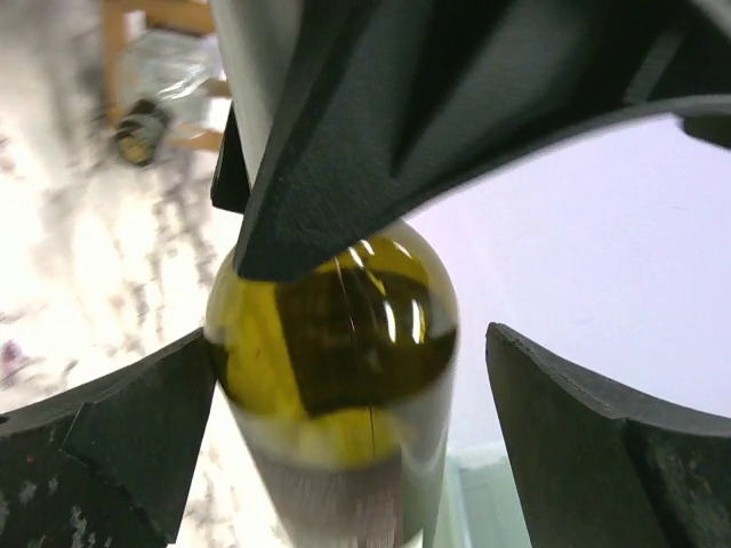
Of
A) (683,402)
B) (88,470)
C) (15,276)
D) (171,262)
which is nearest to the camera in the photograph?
(88,470)

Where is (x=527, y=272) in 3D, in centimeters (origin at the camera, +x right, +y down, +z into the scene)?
(23.0, -0.7, 65.2)

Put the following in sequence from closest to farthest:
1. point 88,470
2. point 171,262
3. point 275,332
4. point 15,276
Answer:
point 88,470
point 275,332
point 15,276
point 171,262

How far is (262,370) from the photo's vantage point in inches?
4.61

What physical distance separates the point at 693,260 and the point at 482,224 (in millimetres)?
279

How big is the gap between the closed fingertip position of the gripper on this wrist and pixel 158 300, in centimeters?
27.3

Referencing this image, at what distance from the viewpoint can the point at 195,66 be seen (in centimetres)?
35.9

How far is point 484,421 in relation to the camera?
2.118 ft

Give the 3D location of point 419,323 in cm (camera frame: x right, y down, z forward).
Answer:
(1.3, 1.2, 11.5)

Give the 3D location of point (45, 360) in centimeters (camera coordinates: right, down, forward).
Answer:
(-19.2, 4.9, 26.2)

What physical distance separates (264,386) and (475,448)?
465 mm

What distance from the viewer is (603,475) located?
0.240ft

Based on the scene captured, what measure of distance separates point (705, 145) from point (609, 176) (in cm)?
11.9

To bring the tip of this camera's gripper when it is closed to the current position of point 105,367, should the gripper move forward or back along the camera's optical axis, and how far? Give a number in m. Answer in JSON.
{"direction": "forward", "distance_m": 0.147}

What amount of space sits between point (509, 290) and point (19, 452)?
2.119 ft

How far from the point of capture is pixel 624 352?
1.952 ft

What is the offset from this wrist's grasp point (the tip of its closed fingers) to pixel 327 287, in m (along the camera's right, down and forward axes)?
(-0.005, -0.017, -0.038)

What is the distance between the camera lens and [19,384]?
24.4 centimetres

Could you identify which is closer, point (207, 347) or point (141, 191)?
point (207, 347)

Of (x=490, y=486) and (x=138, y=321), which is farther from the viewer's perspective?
(x=490, y=486)

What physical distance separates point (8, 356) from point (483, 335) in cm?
56.0

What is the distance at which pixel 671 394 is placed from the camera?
570 mm

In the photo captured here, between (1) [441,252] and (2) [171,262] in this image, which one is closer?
(2) [171,262]

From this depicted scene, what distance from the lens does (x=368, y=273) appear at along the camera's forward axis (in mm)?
112

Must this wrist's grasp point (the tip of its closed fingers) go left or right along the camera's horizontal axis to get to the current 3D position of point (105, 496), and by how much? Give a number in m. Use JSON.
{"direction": "left", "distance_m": 0.045}

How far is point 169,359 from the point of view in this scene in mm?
113

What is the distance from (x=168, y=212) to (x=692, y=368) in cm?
64.5
